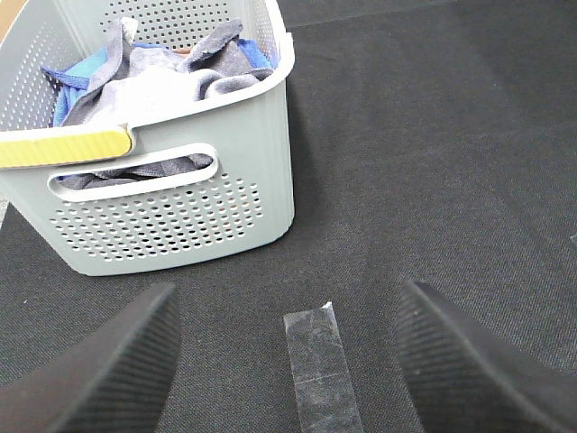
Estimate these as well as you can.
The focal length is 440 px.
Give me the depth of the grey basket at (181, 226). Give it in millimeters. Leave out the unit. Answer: 378
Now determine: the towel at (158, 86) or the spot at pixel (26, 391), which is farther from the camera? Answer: towel at (158, 86)
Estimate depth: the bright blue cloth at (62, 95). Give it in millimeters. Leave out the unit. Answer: 493
